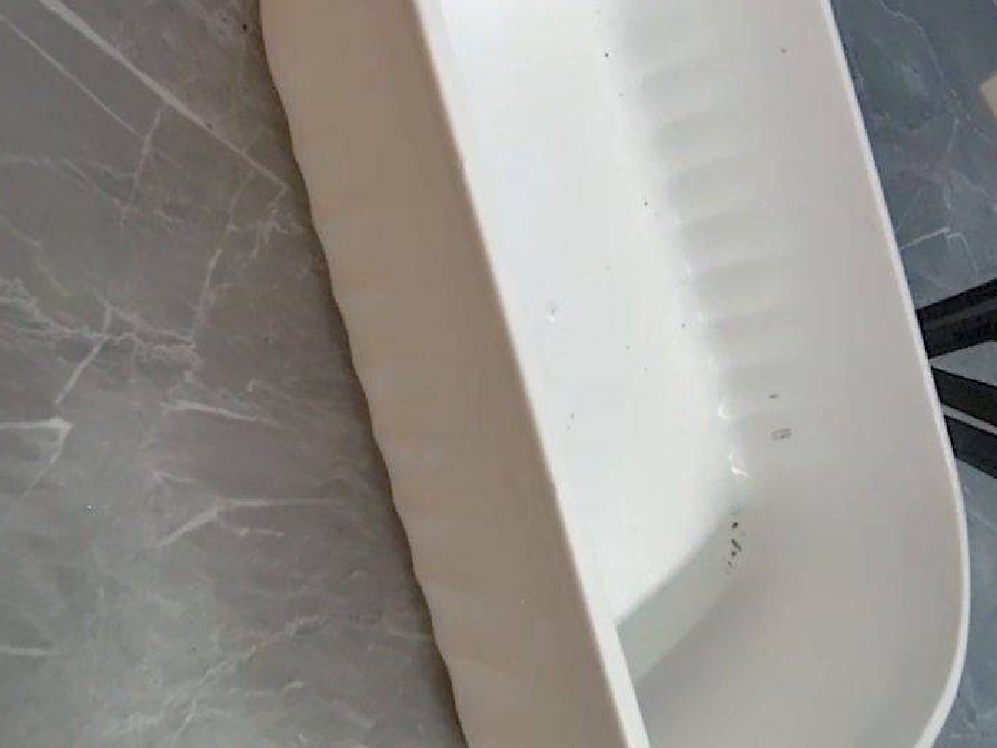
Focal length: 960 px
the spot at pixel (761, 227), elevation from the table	1 in
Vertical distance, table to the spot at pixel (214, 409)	0 in
